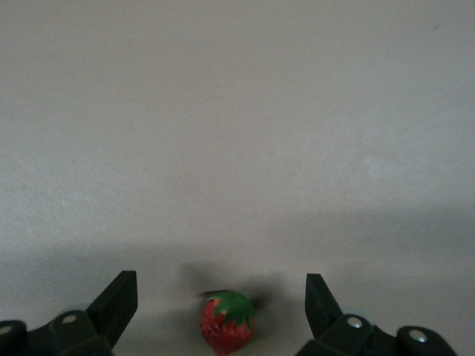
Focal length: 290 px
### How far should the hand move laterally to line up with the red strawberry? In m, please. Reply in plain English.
0.003 m to the right to line up with the red strawberry.

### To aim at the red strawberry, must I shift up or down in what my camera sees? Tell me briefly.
Should be down.

